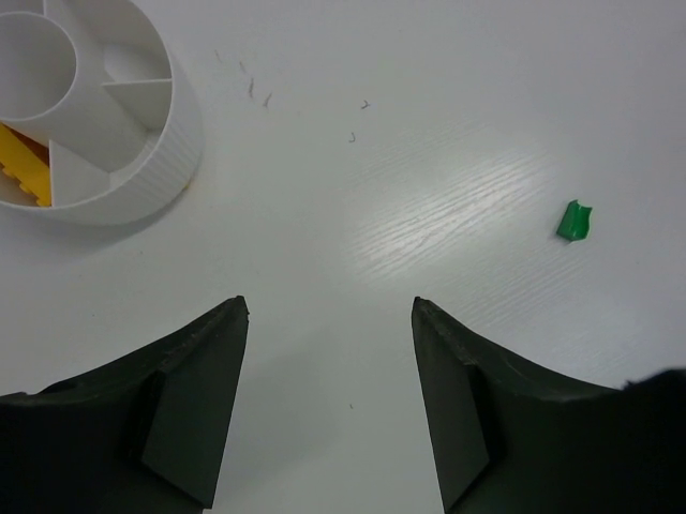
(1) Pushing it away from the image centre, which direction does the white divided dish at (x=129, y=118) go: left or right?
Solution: Left.
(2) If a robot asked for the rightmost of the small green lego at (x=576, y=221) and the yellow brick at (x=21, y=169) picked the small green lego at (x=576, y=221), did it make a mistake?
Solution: No.
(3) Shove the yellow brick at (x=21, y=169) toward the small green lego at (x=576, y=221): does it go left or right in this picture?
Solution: Right.
